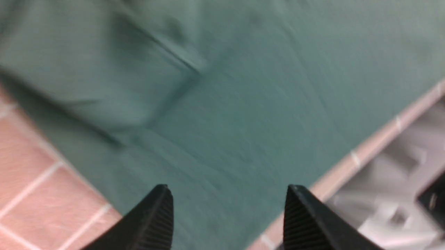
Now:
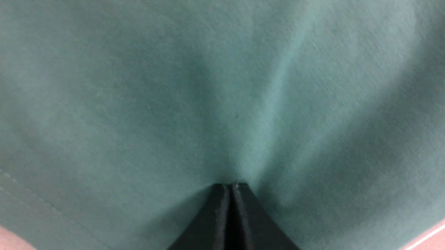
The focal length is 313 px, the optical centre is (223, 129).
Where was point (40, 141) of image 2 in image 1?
out of view
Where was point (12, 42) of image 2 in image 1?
out of view
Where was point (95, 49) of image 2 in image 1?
out of view
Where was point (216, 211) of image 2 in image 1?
on the gripper
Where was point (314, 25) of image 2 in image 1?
out of view
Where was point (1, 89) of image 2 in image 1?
out of view
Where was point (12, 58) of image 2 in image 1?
out of view
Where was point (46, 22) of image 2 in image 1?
out of view
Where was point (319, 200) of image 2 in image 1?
out of view
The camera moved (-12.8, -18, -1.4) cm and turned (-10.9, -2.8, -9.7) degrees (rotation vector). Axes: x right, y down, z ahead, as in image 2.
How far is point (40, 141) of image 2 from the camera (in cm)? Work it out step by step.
In image 1: out of view, so can't triangulate
Depth: about 10.9 cm
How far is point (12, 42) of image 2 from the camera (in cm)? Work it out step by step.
In image 1: out of view, so can't triangulate
Depth: about 9.4 cm
